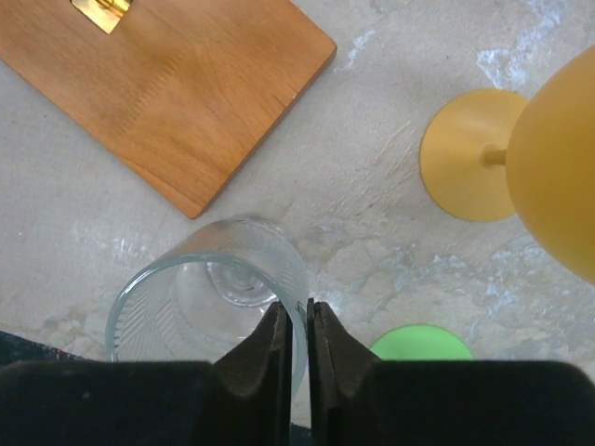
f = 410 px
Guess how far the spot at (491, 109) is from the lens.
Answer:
221 mm
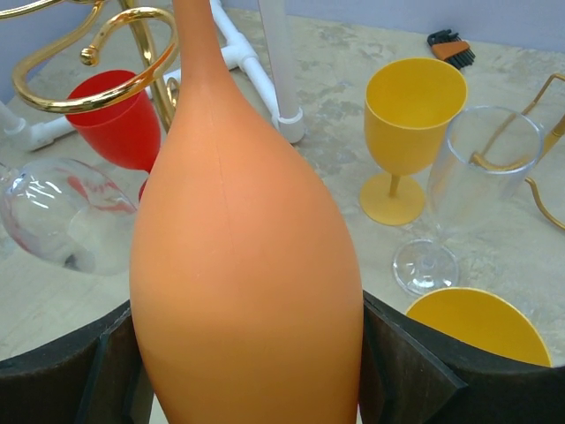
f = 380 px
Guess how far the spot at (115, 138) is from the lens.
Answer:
369 mm
